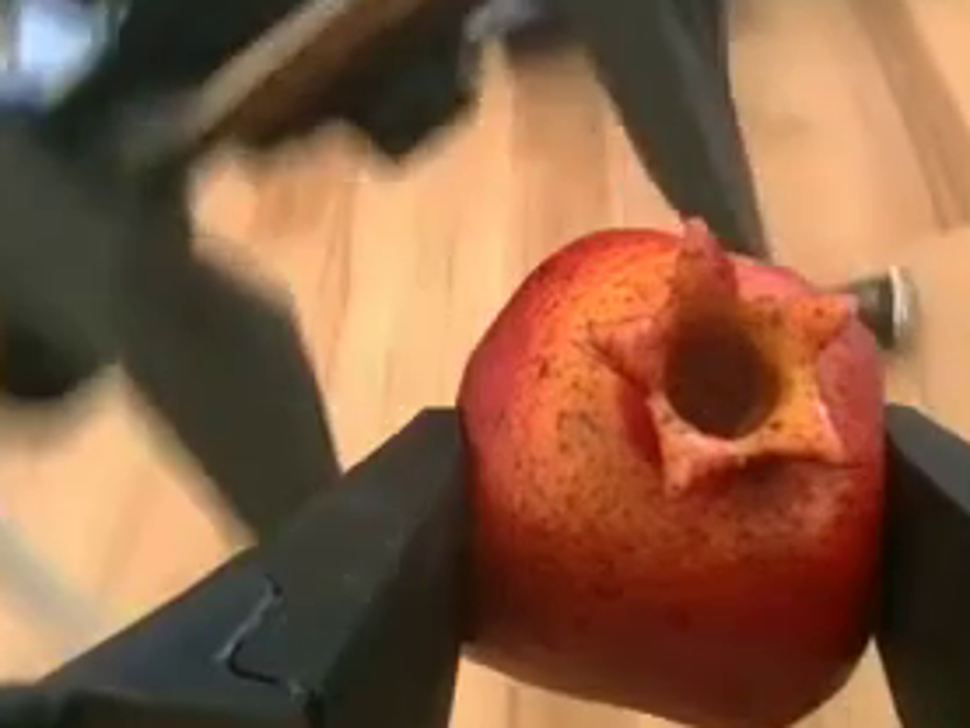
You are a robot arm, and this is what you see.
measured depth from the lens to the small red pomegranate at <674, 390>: 9.6 cm.
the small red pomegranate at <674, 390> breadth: 3.4 cm.
